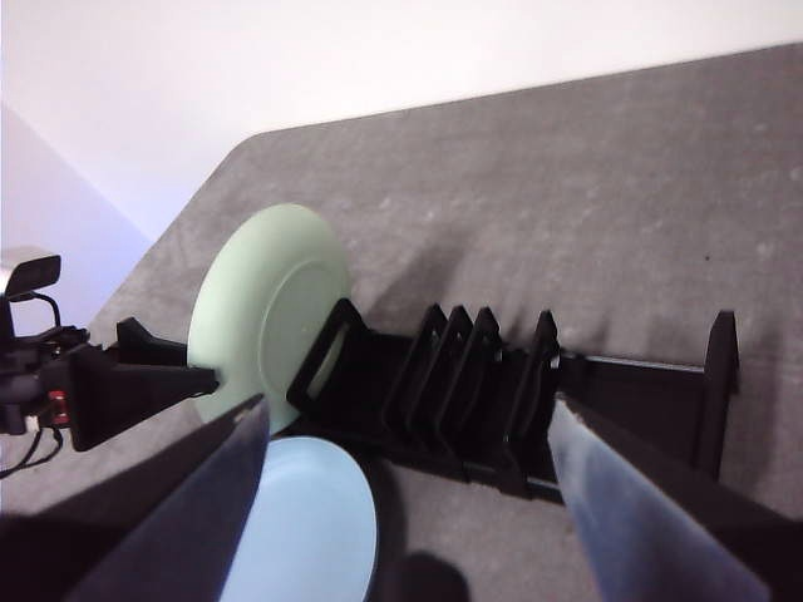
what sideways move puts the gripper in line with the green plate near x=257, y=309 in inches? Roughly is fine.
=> left: 4
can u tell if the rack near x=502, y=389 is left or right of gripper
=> right
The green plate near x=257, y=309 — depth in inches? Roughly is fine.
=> 16
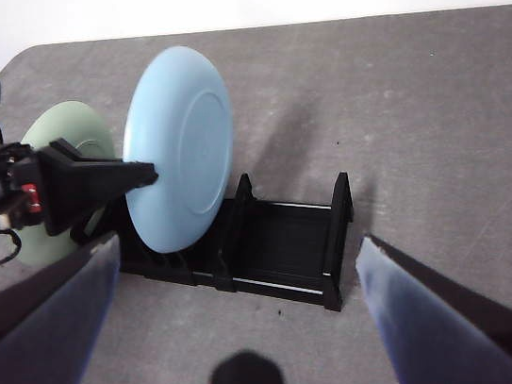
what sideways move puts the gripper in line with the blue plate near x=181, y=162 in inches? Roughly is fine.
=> left: 2
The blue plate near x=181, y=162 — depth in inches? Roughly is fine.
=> 15
